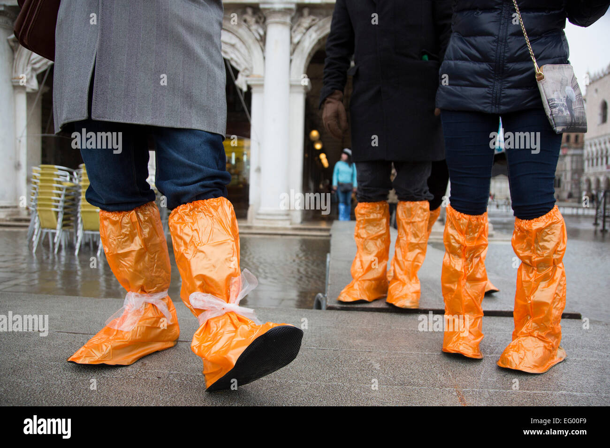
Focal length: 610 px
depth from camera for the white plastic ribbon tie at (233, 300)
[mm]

1582 mm

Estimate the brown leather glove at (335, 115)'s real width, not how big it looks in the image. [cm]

10.6 cm

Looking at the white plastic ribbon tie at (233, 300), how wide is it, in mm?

174 mm

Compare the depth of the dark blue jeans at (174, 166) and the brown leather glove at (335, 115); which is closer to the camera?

The dark blue jeans

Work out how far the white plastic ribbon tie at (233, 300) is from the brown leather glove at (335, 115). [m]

1.336 m

